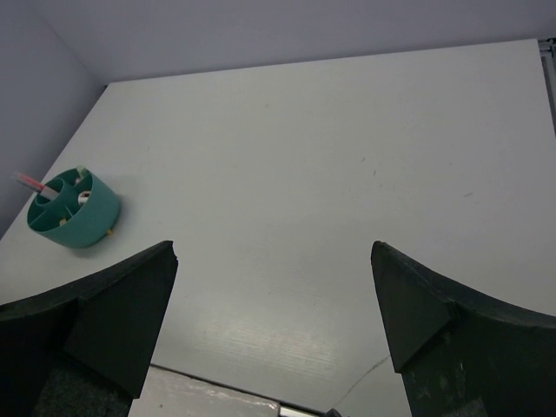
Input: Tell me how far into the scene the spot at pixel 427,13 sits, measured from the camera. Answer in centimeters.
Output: roughly 65.4 centimeters
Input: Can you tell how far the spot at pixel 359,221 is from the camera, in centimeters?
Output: roughly 54.4 centimeters
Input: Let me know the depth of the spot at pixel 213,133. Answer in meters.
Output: roughly 0.766 meters
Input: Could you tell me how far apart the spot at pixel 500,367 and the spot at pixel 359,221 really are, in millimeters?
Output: roughly 490 millimeters
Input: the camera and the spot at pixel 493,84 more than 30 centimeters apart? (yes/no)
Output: yes
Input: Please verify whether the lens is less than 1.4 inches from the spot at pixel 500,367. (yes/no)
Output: no
